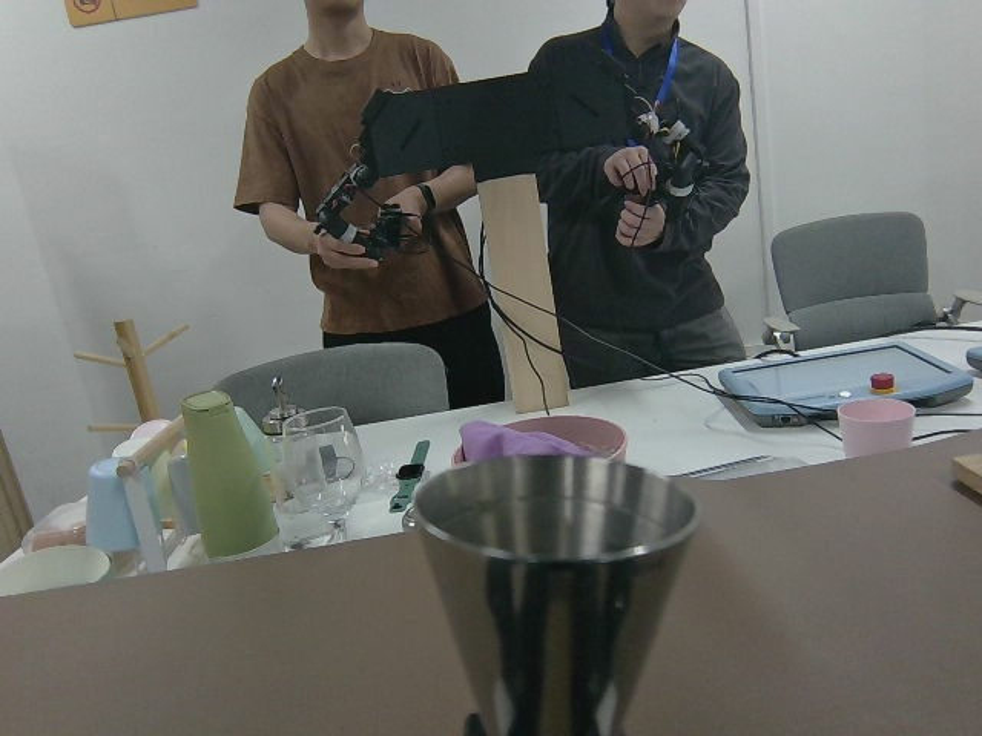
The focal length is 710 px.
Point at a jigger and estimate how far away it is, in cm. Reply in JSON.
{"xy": [602, 566], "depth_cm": 15.8}
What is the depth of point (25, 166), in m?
2.28
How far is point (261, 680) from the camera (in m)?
0.45
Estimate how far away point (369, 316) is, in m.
1.58
